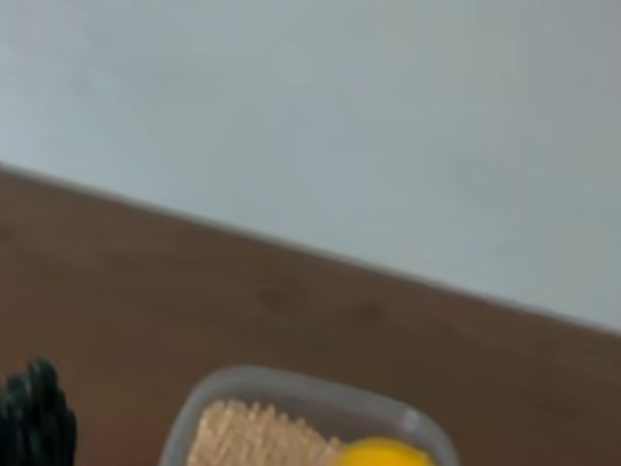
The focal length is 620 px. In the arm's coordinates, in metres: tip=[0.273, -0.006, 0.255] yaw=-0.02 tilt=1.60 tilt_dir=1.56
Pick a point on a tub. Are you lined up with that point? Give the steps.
Tub: pixel (300, 457)
Spot straight below the gripper: below the picture
Error right in the picture ≈ 0.022 m
Error up in the picture ≈ 0.185 m
Picture right, in the arm's axes = (cos(yaw), sin(yaw)) = (cos(-0.02), sin(-0.02)) = (1.000, -0.020)
Picture up, in the arm's axes = (-sin(yaw), cos(yaw)) = (0.020, 1.000)
Move = error right × picture right + error up × picture up = 0.022 × (1.000, -0.020) + 0.185 × (0.020, 1.000) = (0.026, 0.185) m
Goal = tip + move = (0.273, -0.006) + (0.026, 0.185) = (0.299, 0.179) m
Length of the move = √(0.026² + 0.185²) = 0.187 m
Lined up (within 0.02 m)? 0.187 ≥ 0.02, so no
